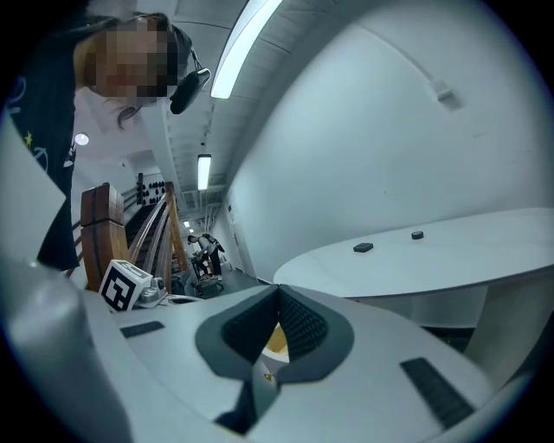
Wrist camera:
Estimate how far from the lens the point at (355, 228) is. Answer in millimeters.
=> 818
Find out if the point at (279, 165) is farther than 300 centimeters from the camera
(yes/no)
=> No
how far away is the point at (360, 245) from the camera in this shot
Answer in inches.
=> 21.0
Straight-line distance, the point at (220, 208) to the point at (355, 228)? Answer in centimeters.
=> 419.9
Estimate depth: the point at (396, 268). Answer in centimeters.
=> 28.1
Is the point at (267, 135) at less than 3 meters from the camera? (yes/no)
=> Yes
